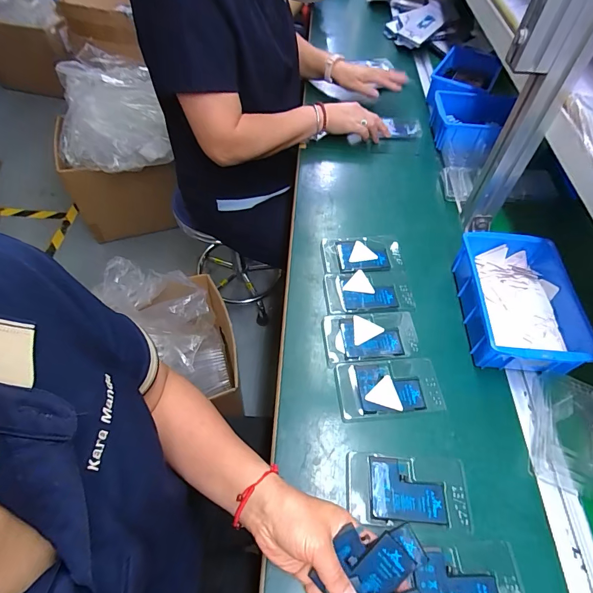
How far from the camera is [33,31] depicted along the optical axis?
180.3 centimetres

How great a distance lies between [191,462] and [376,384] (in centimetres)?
23.6

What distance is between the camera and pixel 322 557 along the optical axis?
0.315 metres

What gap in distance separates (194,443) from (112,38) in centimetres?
154.0

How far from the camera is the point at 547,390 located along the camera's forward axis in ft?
1.553

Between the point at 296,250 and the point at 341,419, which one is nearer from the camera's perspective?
the point at 341,419

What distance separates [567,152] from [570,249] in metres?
0.298

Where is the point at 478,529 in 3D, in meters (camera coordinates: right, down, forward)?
(0.187, 0.240, 0.379)

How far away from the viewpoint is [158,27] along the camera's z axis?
56.6 cm

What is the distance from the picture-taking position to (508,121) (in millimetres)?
517

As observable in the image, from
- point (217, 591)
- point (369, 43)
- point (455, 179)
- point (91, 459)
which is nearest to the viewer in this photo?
point (91, 459)

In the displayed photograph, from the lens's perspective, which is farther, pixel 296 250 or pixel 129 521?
pixel 296 250

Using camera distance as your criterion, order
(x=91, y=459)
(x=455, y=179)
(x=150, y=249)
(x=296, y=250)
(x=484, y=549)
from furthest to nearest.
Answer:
(x=150, y=249), (x=455, y=179), (x=296, y=250), (x=484, y=549), (x=91, y=459)

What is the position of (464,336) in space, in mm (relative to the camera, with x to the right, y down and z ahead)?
(244, 58, 535)

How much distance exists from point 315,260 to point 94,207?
1.312 meters

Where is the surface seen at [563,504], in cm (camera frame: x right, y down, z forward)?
(29.3, 22.8, 40.5)

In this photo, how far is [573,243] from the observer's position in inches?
28.23

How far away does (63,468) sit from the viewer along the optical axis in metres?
0.213

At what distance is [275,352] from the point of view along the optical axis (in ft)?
4.452

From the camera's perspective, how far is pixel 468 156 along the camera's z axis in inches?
27.28

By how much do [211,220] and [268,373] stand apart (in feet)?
2.172

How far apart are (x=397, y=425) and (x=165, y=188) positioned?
1354 millimetres
